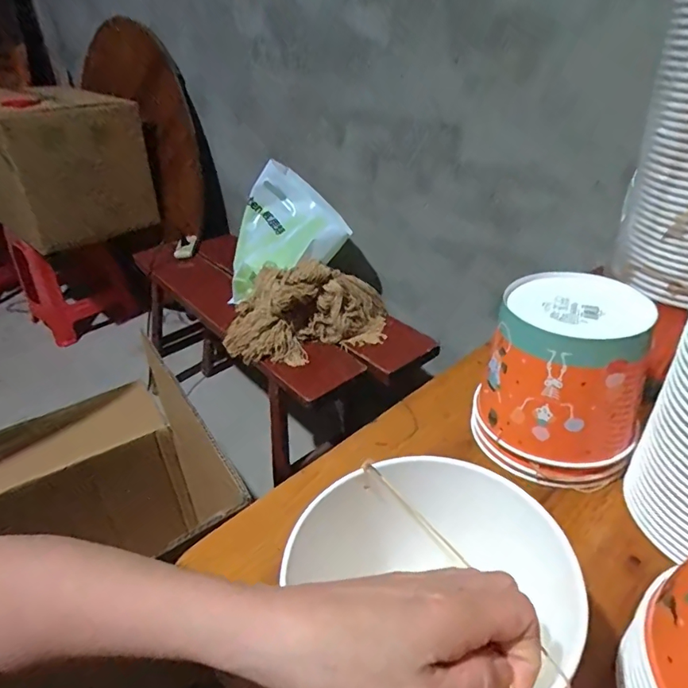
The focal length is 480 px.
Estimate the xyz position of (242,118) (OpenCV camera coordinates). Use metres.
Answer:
(-0.334, -0.742, 1.567)

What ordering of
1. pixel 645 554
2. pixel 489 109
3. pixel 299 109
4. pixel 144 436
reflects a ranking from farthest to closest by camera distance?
pixel 299 109 > pixel 144 436 > pixel 489 109 > pixel 645 554

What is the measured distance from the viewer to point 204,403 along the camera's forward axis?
1.798 m

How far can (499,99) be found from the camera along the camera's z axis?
0.848 m

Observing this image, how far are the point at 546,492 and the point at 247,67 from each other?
1406 mm

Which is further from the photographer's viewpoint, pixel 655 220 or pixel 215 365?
pixel 215 365

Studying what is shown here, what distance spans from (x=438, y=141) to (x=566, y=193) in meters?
0.274

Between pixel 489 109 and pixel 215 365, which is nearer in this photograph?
pixel 489 109

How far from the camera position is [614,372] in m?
0.406

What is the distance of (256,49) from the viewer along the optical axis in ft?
4.280

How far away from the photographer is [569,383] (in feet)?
1.354

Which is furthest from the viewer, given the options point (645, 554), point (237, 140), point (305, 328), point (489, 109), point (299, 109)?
point (237, 140)

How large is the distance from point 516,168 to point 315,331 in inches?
20.59

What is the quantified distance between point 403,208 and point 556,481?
79.6cm

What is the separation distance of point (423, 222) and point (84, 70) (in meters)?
1.572

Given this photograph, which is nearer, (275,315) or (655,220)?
(655,220)

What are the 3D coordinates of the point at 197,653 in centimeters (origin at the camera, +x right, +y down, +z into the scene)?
(-6.5, 13.7, 21.1)

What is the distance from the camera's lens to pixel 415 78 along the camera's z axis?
0.967 metres

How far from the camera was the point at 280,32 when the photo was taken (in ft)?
4.060

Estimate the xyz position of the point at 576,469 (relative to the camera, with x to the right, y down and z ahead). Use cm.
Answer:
(22.2, 11.9, 45.4)

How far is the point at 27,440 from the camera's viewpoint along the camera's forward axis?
0.944 meters

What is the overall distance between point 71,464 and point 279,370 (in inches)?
16.81

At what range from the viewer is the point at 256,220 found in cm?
122.5
